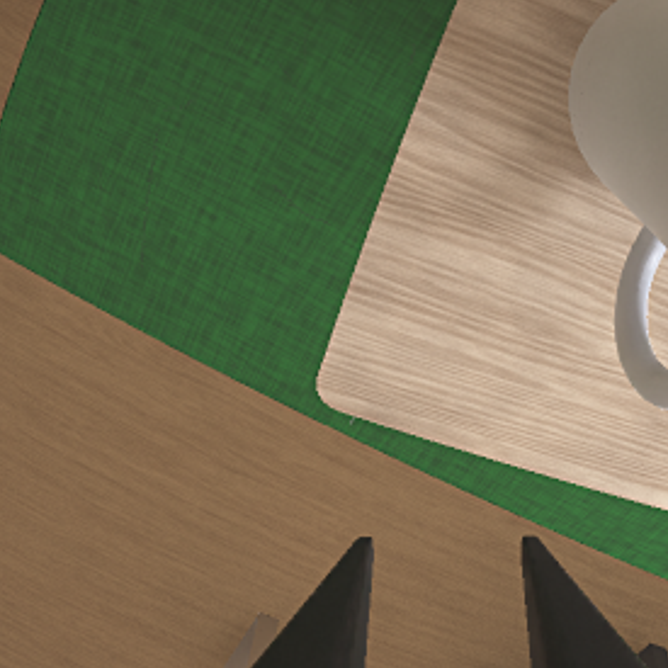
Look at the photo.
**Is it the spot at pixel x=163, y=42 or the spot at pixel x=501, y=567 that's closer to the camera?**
the spot at pixel x=163, y=42

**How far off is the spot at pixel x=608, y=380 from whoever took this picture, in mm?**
240 millimeters

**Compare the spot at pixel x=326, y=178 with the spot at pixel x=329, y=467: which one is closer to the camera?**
the spot at pixel x=326, y=178

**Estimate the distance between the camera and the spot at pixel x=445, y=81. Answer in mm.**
204 millimeters

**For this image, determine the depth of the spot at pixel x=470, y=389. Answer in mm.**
249 millimeters

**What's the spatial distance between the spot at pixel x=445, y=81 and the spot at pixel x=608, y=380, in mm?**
123 millimeters

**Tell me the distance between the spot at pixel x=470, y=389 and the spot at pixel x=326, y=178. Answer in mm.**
92 millimeters

